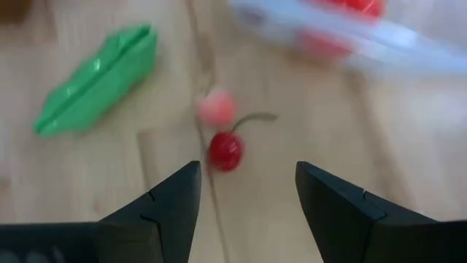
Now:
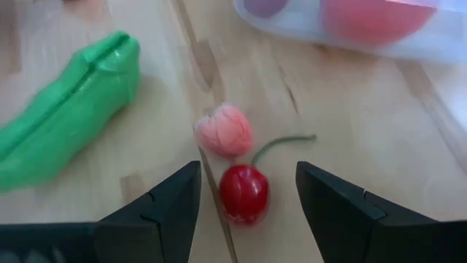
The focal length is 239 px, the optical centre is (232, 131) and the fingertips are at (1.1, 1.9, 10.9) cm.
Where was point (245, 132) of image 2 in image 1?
[229, 110]
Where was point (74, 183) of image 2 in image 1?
[101, 134]
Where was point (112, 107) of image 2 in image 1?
[133, 81]
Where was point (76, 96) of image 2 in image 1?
[111, 71]
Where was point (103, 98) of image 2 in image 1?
[129, 74]
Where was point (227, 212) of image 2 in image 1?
[211, 162]
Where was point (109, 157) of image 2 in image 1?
[128, 116]
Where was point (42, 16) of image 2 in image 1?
out of view
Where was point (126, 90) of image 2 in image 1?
[145, 69]
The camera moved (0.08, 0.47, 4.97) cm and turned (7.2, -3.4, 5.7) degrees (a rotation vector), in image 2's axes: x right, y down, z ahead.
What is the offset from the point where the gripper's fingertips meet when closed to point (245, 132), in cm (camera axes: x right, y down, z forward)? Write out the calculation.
Same point in image 1: (229, 110)
Lens distortion: small
With the camera's turn undone = (229, 110) rotated by (-7.2, 3.4, -5.7) degrees = (243, 140)
Parallax in y = 140 - 132 = 8 px, too small to triangulate
Estimated depth: about 11.0 cm
Right of the camera = (x - centre x) * depth / focal length = (245 - 232) * 11.0 / 239 = 0.6 cm
Down from the camera = (y - centre y) * depth / focal length = (132 - 131) * 11.0 / 239 = 0.0 cm
Offset = (right, down, depth) - fingertips = (0.6, 0.0, 11.0) - (1.1, 1.9, 10.9) = (-0.5, -1.9, 0.1) cm
Would closing now pinch that exact spot? maybe
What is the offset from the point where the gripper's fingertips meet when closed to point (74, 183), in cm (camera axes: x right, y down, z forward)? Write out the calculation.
Same point in image 1: (101, 134)
Lens distortion: small
With the camera's turn undone = (101, 134) rotated by (-7.2, 3.4, -5.7) degrees = (120, 176)
Parallax in x = 120 - 74 = 46 px
Pixels from centre = 120 - 232 = -112 px
Depth = (focal length * move right - pixels from centre * move ahead) / parallax = (239 * 0.08 - (-112) * 4.97) / 46 = (19.12 - (-556.64)) / 46 = 575.76 / 46 = 12.5 cm
Right of the camera: about -8.4 cm
Down from the camera: about 2.8 cm
Offset = (right, down, depth) - fingertips = (-8.4, 2.8, 12.5) - (1.1, 1.9, 10.9) = (-9.5, 0.9, 1.6) cm
Would closing now pinch that exact spot? no
